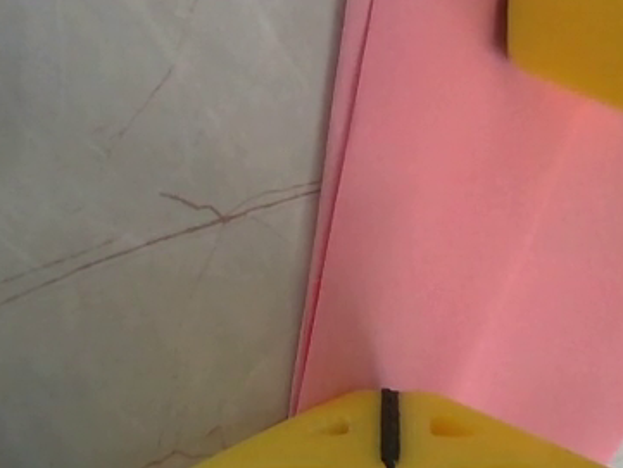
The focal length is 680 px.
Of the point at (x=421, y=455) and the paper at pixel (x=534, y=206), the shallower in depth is the point at (x=421, y=455).
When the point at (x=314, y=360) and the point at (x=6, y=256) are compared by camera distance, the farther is the point at (x=314, y=360).
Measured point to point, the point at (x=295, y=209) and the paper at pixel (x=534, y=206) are 4cm apart.
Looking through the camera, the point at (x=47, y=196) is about 7cm away.
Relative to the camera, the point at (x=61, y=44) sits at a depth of 7cm.
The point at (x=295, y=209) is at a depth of 8cm.
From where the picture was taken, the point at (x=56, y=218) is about 7cm away.
